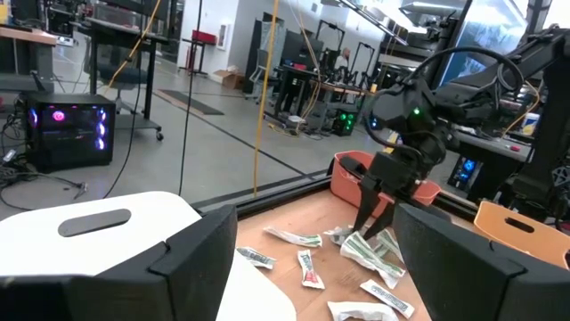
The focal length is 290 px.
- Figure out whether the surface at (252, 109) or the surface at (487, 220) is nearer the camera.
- When the surface at (487, 220) and the surface at (252, 109) are compared by distance to the camera, the closer is the surface at (487, 220).
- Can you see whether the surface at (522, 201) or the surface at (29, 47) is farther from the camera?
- Depth comparison of the surface at (522, 201) and the surface at (29, 47): the farther is the surface at (29, 47).
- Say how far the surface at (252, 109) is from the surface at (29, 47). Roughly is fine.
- Going straight from the surface at (252, 109) to the surface at (29, 47) covers 349 cm.
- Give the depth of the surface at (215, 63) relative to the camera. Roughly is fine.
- The camera's distance to the surface at (215, 63) comes out to 544 cm.
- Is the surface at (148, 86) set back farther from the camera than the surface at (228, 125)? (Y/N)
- N
